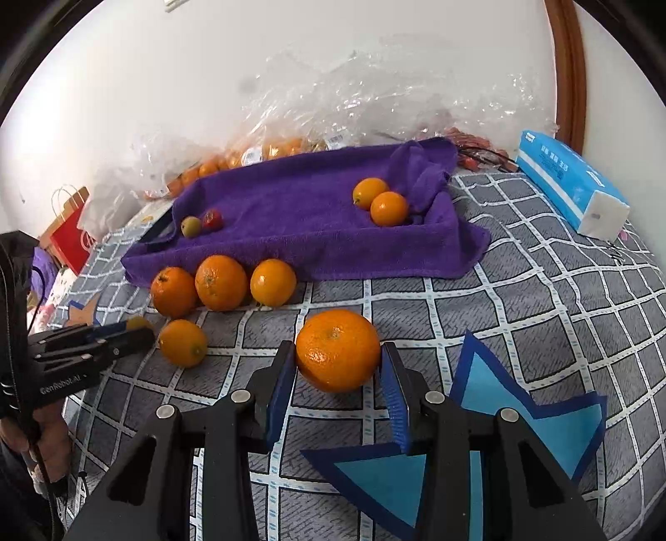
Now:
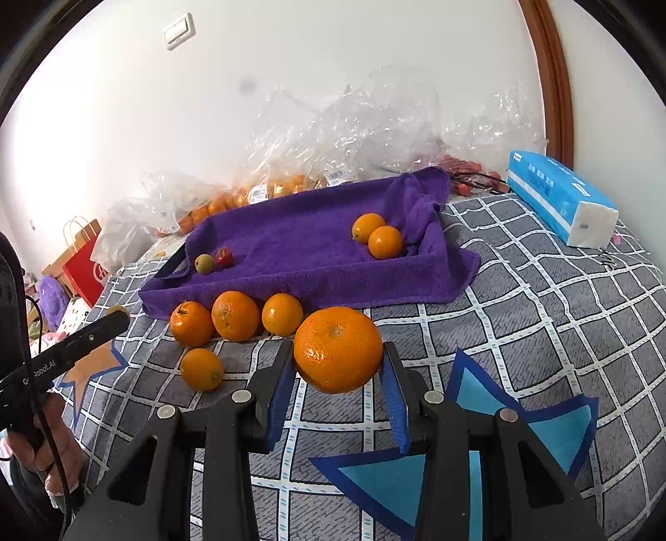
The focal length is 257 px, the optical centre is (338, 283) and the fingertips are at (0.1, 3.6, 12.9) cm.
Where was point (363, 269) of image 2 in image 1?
[365, 236]
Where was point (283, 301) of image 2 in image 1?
[275, 268]
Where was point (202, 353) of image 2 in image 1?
[184, 325]
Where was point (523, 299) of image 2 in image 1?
[536, 283]
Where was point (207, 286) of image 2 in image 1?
[191, 250]
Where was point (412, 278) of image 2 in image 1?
[419, 249]
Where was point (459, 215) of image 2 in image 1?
[467, 189]
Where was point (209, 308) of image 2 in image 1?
[193, 275]
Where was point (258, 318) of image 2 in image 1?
[246, 286]
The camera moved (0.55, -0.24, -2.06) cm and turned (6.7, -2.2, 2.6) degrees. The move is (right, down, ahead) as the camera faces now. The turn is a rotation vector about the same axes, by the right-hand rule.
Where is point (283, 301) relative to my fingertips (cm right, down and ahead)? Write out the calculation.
In image 1: (275, 268)
Lens distortion: small
Corrected for the turn = (275, 268) rotated by (-6.7, 2.2, -2.6) degrees = (285, 301)
Parallax in x = 285 − 283 = 2 px, too small to triangulate
Depth ≈ 19.1 cm
Right of the camera = (x − centre x) × depth / focal length = (283 − 338) × 19.1 / 257 = -4.1 cm
Down from the camera = (y − centre y) × depth / focal length = (301 − 283) × 19.1 / 257 = 1.3 cm
Offset = (right, down, depth) − fingertips = (-4.1, 1.3, 19.1) − (0.1, 3.6, 12.9) = (-4.2, -2.3, 6.2) cm
Is that point where the fingertips would close? no
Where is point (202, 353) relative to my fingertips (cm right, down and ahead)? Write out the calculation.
In image 1: (184, 325)
Lens distortion: too large to triangulate
Depth ≈ 16.6 cm
Right of the camera ≈ -10.0 cm
Down from the camera ≈ 5.1 cm
Offset = (right, down, depth) − fingertips = (-10.0, 5.1, 16.6) − (0.1, 3.6, 12.9) = (-10.1, 1.5, 3.7) cm
Is that point where the fingertips would close? no
